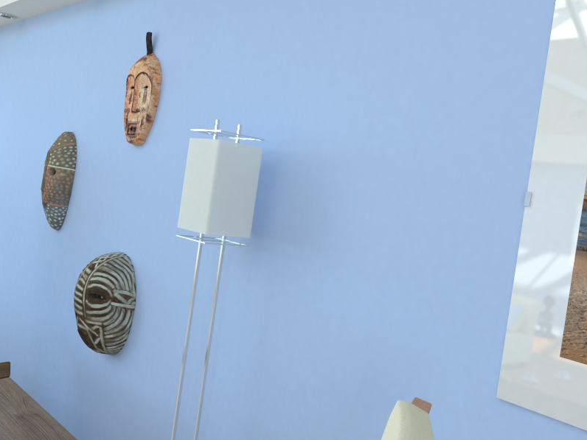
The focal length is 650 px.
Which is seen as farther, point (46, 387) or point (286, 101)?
point (46, 387)

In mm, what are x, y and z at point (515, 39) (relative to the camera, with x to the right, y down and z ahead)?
(539, -438, 1572)

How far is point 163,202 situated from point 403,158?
1.28 metres

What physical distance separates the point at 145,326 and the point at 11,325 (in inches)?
63.6

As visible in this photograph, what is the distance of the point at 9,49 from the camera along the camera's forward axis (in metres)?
4.46

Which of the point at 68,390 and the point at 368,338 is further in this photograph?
the point at 68,390

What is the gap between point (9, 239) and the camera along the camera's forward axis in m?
4.13

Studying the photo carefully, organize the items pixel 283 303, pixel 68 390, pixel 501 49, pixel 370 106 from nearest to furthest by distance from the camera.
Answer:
pixel 501 49
pixel 370 106
pixel 283 303
pixel 68 390

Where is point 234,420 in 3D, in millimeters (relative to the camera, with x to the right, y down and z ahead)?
(-205, 693, 2275)

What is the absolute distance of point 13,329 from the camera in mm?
3935

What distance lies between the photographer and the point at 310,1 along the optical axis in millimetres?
2153

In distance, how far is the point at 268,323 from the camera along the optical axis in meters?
2.18

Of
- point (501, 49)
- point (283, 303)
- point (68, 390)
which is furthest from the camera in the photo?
point (68, 390)

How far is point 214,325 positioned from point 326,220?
2.21ft

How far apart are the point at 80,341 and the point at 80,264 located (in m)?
0.38

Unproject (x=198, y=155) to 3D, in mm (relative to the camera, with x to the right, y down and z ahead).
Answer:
(-310, -209, 2123)

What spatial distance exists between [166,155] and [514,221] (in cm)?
165

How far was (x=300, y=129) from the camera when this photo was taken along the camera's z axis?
2137 mm

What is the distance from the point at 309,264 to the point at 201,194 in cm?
41

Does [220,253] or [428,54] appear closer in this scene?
[428,54]

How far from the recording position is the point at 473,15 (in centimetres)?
167

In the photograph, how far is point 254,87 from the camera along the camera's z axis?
7.69 ft

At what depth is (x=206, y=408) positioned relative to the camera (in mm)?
2403
